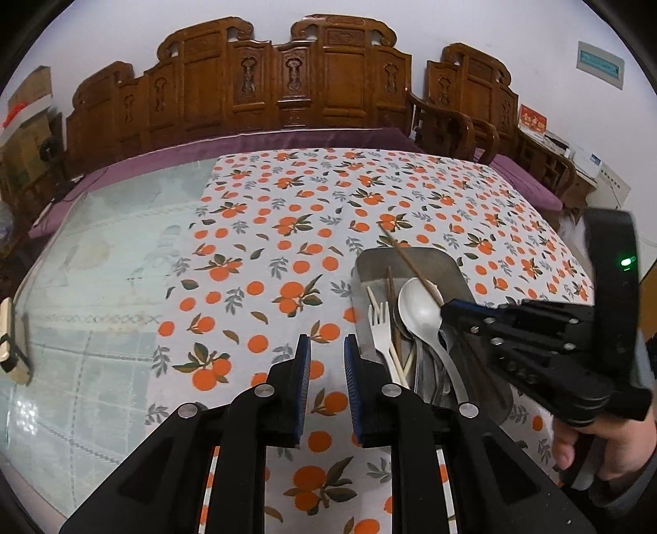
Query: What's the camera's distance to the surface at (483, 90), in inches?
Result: 38 inches.
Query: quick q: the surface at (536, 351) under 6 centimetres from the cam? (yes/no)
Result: No.
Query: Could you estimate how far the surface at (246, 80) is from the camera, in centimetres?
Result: 89 centimetres.
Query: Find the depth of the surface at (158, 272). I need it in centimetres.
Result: 31 centimetres.
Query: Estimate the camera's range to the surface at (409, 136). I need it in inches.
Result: 42 inches.
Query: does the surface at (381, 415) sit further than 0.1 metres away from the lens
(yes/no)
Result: No.
